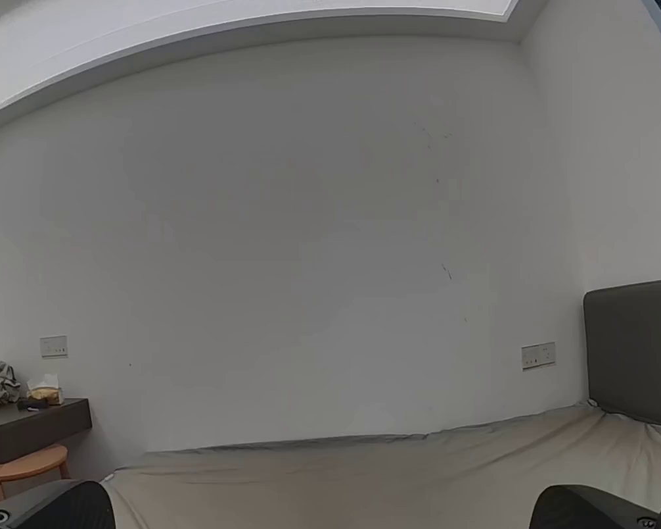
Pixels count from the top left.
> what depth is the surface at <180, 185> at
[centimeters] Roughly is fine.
around 154 cm
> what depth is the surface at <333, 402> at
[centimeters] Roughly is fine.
around 140 cm
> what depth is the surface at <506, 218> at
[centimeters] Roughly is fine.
around 153 cm
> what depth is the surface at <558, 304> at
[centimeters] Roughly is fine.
around 147 cm
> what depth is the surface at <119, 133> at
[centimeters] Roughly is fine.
around 158 cm
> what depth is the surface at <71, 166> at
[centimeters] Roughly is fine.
around 156 cm
